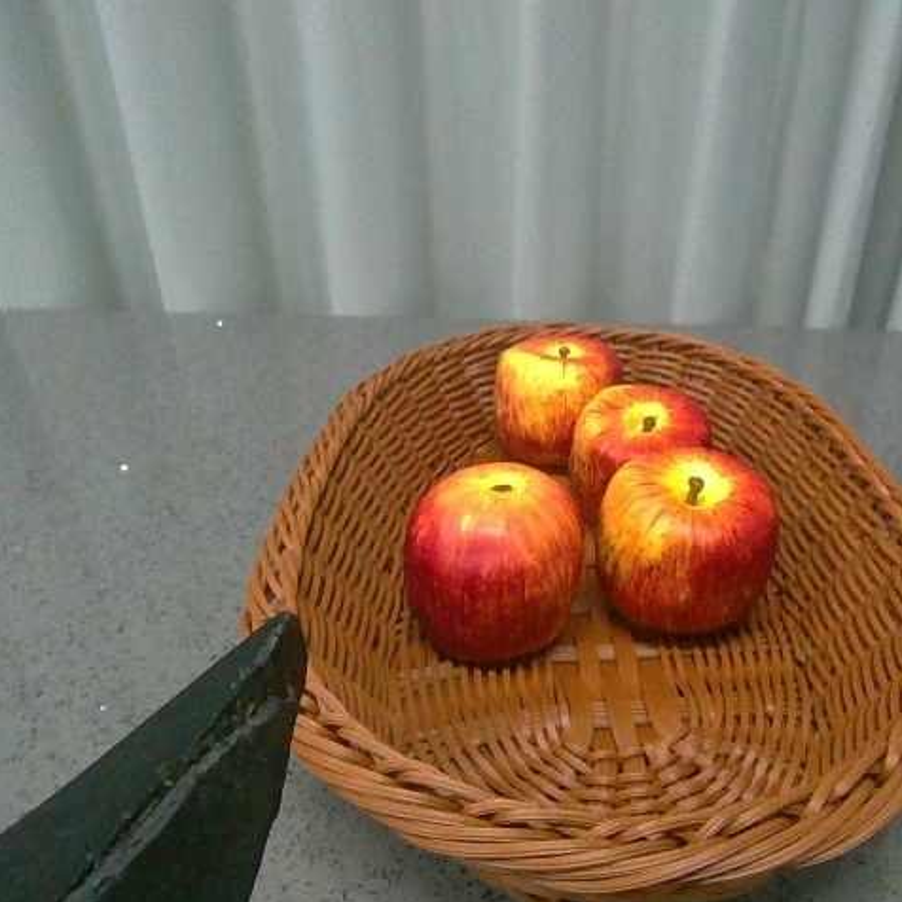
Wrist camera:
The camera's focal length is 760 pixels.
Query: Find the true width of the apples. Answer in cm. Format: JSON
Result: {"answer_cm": 6.3}
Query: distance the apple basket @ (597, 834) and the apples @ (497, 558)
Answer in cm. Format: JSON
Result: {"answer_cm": 10.6}
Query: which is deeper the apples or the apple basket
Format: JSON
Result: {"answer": "apples"}
